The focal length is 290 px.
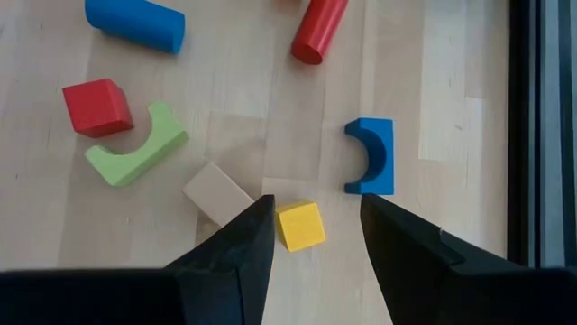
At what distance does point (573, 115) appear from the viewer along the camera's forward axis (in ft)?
0.964

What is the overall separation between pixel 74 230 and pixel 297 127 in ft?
0.619

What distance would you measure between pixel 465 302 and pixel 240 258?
0.144 feet

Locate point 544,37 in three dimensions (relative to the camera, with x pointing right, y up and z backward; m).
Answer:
(0.260, 0.127, -0.292)

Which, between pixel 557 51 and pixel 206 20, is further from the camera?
pixel 557 51

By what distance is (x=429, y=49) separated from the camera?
28.5 cm

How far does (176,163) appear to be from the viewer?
23.1cm

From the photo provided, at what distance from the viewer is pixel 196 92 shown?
23.9 centimetres

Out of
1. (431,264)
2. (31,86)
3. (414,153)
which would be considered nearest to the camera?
(431,264)

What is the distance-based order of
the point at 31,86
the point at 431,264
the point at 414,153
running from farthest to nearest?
the point at 414,153 → the point at 31,86 → the point at 431,264

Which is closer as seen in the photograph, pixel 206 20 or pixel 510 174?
pixel 206 20

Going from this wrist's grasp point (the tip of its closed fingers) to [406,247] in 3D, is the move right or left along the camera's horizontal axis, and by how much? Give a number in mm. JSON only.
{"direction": "right", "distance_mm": 19}

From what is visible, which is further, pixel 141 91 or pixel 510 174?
pixel 510 174

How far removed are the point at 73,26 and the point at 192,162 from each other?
0.140 meters

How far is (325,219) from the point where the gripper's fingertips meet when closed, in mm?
145

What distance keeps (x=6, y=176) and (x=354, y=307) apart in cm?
28.6

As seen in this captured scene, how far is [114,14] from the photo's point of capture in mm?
205

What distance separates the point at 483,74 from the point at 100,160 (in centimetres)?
35.1

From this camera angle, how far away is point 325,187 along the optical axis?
0.252m

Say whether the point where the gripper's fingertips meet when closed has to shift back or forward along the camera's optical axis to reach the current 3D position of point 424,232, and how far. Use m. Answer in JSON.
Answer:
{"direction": "back", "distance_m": 0.036}

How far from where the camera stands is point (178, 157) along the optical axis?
0.231 meters

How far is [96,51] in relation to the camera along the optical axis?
0.743 ft

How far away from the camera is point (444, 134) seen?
0.279 meters

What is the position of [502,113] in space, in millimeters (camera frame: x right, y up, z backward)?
(218, 51, -294)

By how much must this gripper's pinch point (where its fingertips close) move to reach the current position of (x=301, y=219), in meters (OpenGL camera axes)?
(-0.001, -0.023, -0.106)

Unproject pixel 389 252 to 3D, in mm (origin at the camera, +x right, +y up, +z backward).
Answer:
(29, -25, -82)

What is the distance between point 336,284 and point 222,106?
0.178 meters
